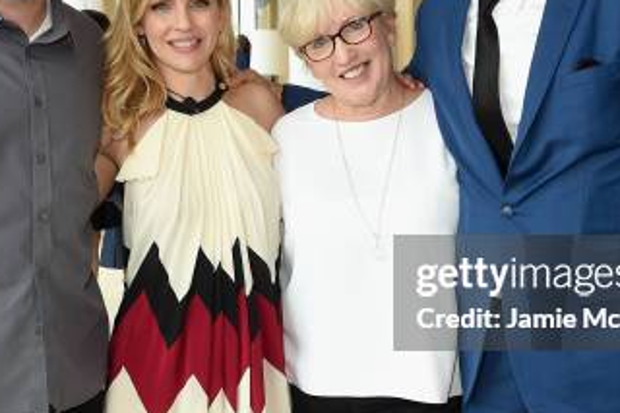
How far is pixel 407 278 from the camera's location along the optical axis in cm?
214

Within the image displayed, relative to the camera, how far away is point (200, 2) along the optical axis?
216 centimetres

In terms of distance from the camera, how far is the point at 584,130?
1947 millimetres

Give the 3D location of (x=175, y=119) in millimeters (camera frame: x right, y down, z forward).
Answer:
(-289, -187, 2164)

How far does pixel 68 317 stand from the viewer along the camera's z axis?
201 centimetres

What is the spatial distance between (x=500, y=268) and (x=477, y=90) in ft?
1.20

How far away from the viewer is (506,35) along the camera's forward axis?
81.6 inches

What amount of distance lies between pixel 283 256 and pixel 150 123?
413 millimetres

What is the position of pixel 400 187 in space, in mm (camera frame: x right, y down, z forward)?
(191, -42, 2160)

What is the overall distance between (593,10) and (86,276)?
3.75 feet

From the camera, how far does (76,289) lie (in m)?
2.03

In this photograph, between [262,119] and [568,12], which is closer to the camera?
[568,12]

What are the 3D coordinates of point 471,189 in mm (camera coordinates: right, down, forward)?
(333, -37, 2099)

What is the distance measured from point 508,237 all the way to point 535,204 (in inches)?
3.4

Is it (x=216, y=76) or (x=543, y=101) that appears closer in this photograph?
(x=543, y=101)

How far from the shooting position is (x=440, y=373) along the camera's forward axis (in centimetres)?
214

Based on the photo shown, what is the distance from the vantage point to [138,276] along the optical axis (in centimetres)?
209

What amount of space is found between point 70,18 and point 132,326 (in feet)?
2.18

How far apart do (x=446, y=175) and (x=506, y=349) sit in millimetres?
384

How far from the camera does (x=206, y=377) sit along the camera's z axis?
6.83 feet
